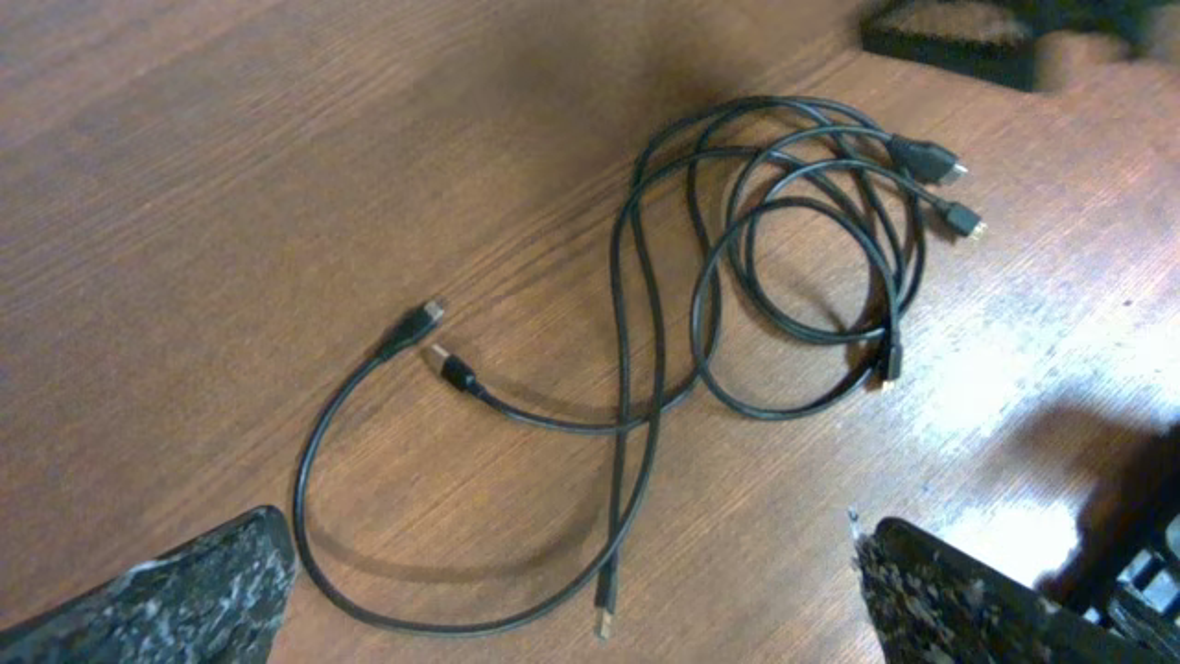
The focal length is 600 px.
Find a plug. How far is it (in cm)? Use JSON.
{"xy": [935, 166], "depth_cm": 38.4}
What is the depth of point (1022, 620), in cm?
6.5
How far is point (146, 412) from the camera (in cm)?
33.0
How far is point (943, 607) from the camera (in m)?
0.077
